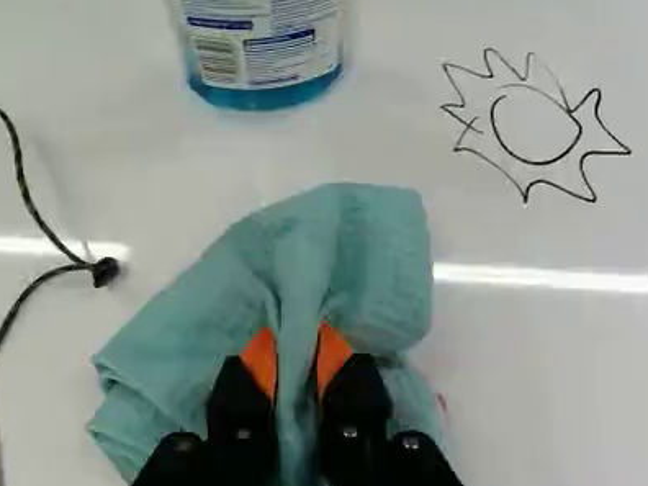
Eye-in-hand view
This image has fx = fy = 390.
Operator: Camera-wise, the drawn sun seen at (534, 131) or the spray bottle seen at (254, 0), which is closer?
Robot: That's the spray bottle.
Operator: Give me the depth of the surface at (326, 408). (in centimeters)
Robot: Approximately 11.6 cm.
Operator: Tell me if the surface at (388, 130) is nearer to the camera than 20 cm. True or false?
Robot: False
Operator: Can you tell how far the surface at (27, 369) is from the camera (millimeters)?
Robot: Depth: 198 mm.
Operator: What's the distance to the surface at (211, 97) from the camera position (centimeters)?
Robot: 27.1 cm from the camera.
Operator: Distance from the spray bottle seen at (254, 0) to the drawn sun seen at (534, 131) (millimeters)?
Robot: They're about 206 mm apart.
